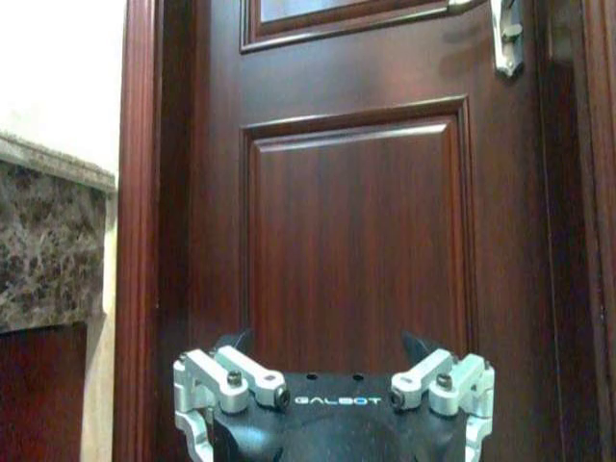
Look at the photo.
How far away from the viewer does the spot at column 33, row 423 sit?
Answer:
Approximately 50.4 centimeters.
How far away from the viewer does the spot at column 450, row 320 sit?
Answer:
Approximately 55.6 centimeters.
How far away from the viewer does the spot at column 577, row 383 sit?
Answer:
Approximately 45.2 centimeters.
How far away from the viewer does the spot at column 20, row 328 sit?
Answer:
Approximately 45.0 centimeters.
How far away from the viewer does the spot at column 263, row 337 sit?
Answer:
Approximately 63.0 centimeters.
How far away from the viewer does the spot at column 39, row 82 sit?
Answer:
Approximately 67.0 centimeters.
